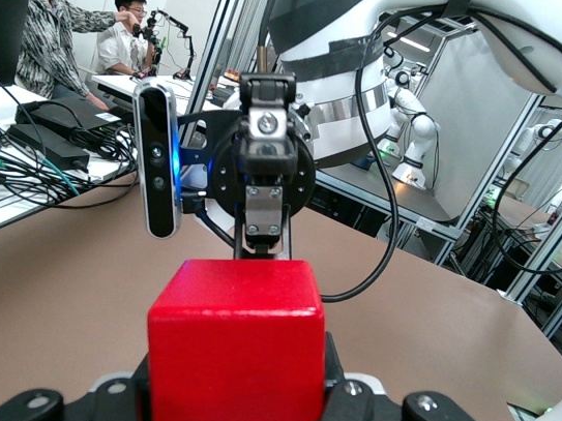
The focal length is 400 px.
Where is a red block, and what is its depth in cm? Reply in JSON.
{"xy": [236, 326], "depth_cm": 11.1}
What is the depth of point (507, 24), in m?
0.371
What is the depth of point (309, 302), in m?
0.118
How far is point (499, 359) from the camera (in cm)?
89.2
